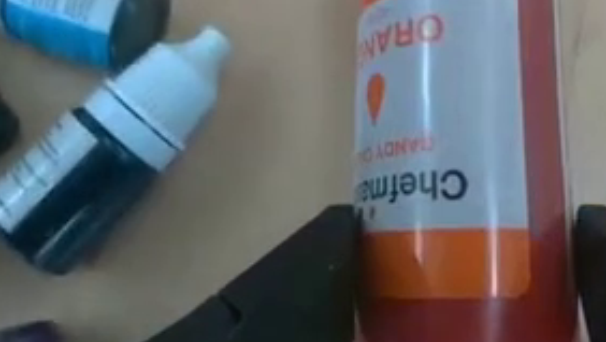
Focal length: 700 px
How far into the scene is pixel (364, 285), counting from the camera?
4.1 inches
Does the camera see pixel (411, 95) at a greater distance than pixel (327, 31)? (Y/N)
N
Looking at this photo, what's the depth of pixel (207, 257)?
5.2 inches
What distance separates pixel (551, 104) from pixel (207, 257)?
2.6 inches
